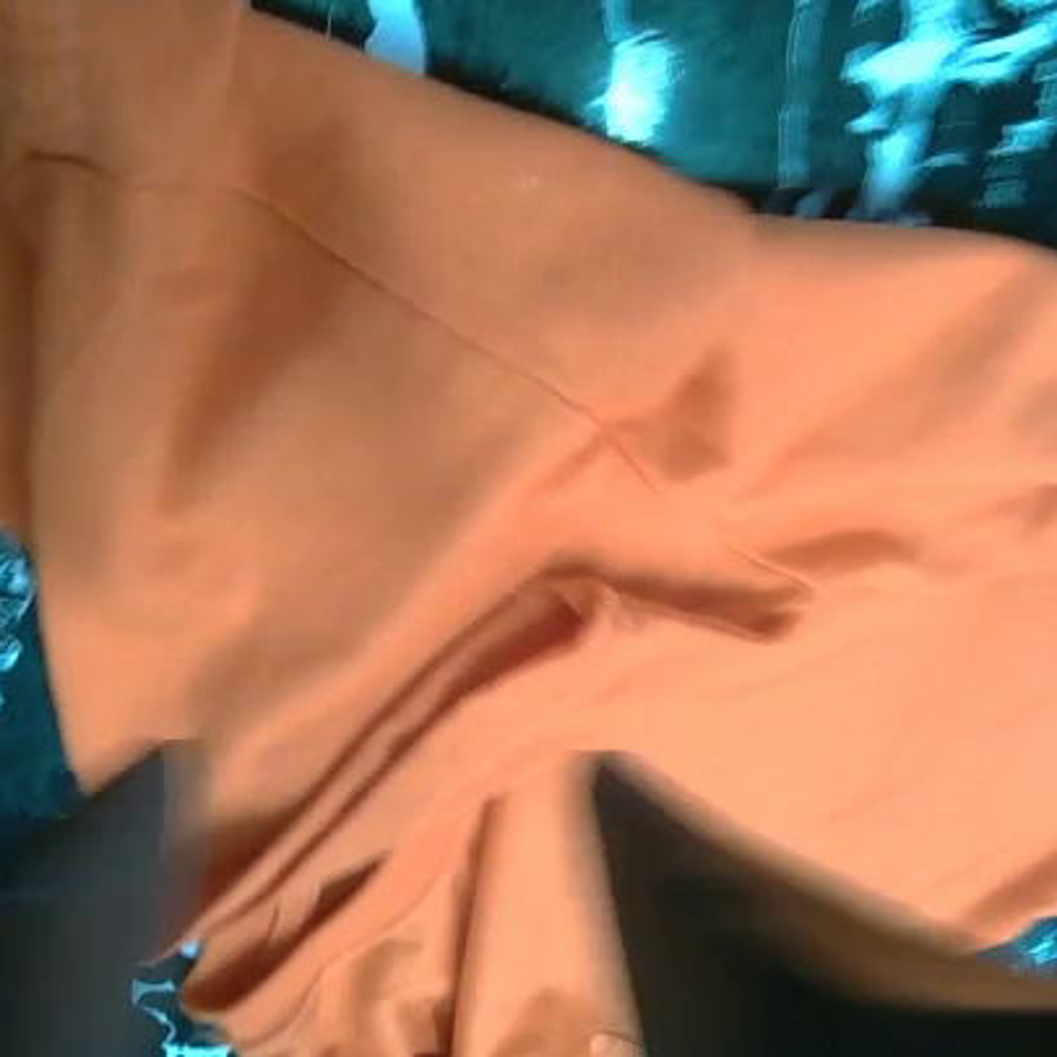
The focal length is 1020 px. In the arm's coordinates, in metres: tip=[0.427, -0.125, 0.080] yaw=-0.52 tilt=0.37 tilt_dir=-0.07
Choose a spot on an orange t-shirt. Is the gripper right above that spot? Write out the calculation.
Orange t-shirt: at (436, 456)
Where the gripper would land: (293, 564)
Error right in the picture ~ 0.024 m
Error up in the picture ~ 0.022 m
Picture right, in the arm's axes = (cos(yaw), sin(yaw)) = (cos(-0.52), sin(-0.52)) = (0.868, -0.497)
Picture up, in the arm's axes = (-sin(yaw), cos(yaw)) = (0.497, 0.868)
Move = error right * picture right + error up * picture up = 0.024 * (0.868, -0.497) + 0.022 * (0.497, 0.868) = (0.032, 0.007) m
Goal = tip + move = (0.427, -0.125) + (0.032, 0.007) = (0.459, -0.118) m
Distance to move = sqrt(0.032**2 + 0.007**2) = 0.033 m
Lined up (within 0.02 m)? 0.033 >= 0.02, so no
